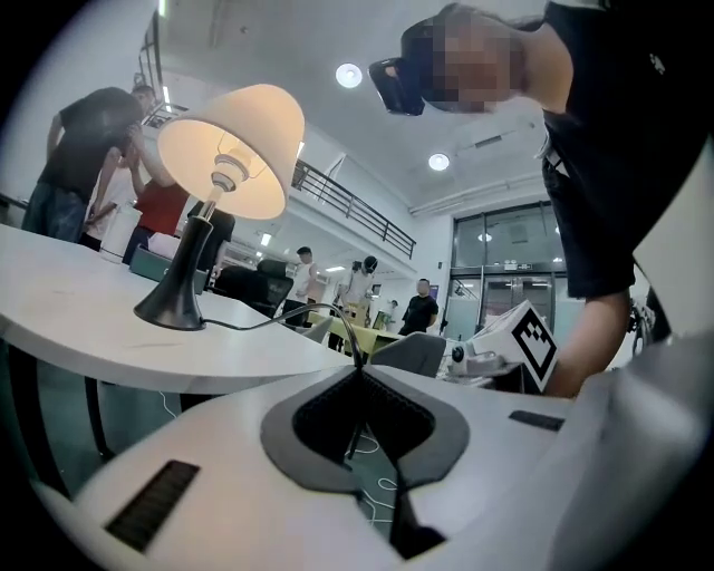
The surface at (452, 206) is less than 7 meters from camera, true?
yes
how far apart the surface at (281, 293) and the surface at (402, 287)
Looks like 4.31 meters.
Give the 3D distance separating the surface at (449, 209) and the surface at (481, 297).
roughly 2.78 meters
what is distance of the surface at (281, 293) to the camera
About 1.38 meters.
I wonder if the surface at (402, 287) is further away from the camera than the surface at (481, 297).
yes
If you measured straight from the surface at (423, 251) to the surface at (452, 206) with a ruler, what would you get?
1.60 meters or so.
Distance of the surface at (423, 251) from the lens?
The camera is 4.92 meters from the surface at (423, 251).
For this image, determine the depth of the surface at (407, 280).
It's 5.08 meters away.
